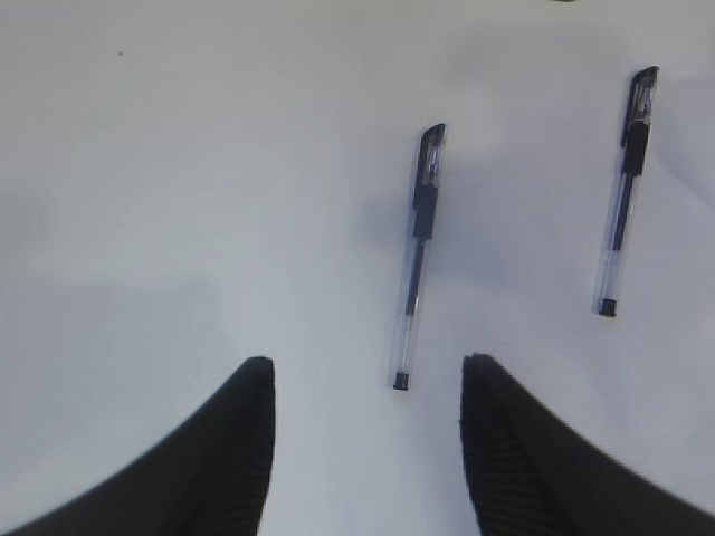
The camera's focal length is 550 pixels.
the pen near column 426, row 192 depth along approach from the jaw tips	199 millimeters
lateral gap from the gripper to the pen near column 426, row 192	35 millimeters to the right
